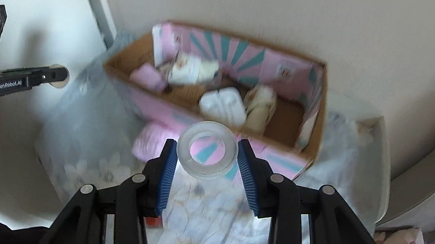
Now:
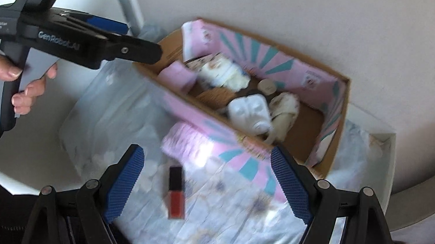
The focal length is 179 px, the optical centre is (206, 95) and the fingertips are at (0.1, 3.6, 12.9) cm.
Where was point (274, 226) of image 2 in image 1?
[264, 228]
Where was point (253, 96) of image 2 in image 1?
[226, 91]
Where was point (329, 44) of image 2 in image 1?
[301, 29]
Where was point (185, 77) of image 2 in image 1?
[155, 78]
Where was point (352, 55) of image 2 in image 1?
[326, 37]
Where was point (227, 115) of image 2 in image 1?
[199, 112]
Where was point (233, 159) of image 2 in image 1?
[210, 158]
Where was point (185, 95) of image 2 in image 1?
[155, 95]
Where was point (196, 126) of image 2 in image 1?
[167, 125]
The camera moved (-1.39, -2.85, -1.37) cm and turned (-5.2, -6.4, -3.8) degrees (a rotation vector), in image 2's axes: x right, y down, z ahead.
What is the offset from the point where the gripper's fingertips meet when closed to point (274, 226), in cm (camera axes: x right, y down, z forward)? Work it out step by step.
Match in image 1: (264, 228)
Lens distortion: too large to triangulate
Depth ≈ 17.7 cm
Right of the camera ≈ 9.0 cm
Down from the camera ≈ 17.5 cm
From the fingertips = (right, down, depth) − fingertips = (9.0, 17.5, 17.7) − (0.1, 3.6, 12.9) = (8.9, 13.9, 4.8) cm
Would the fingertips close on that exact spot? no
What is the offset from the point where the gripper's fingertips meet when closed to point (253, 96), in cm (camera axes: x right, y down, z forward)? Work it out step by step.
Match in image 1: (226, 91)
Lens distortion: small
With the camera's turn undone = (226, 91) rotated by (5.2, 6.4, 3.8) degrees = (248, 76)
Shift in y = 76 − 96 = -20 px
Pixels from centre = 76 − 95 = -19 px
Depth = (focal length × move down − pixels from centre × move ahead) ÷ shift = (179 × (-2.85) − (-19) × (-1.37)) ÷ (-20) = (-510.15 − 26.03) ÷ (-20) = -536.18 ÷ (-20) = 26.8 cm
Right of the camera ≈ 7.2 cm
Down from the camera ≈ 0.3 cm
From the fingertips = (right, down, depth) − fingertips = (7.2, 0.3, 26.8) − (0.1, 3.6, 12.9) = (7.1, -3.3, 13.9) cm
Would the fingertips close on that exact spot? no
